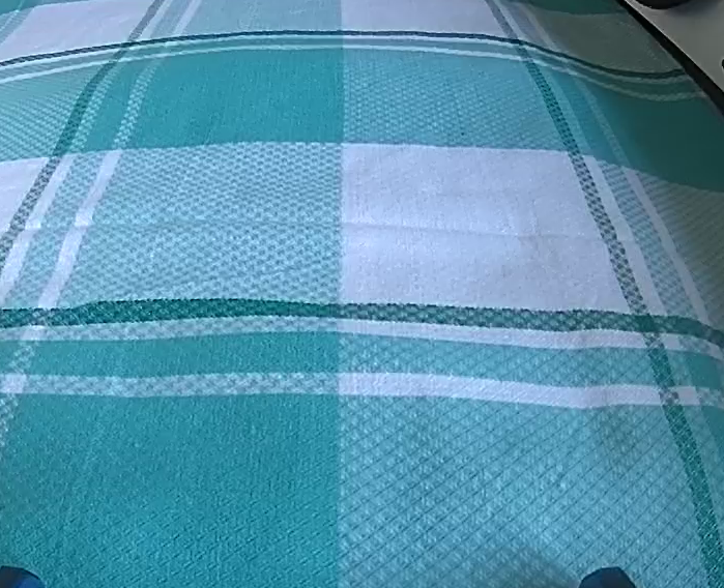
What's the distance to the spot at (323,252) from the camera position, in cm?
16.9 cm

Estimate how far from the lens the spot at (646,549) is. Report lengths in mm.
113 mm

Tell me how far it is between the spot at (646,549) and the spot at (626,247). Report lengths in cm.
9.5 cm

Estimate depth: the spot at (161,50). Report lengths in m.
0.261 m

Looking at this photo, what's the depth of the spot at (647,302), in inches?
6.4 in

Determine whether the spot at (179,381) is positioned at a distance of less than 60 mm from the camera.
no

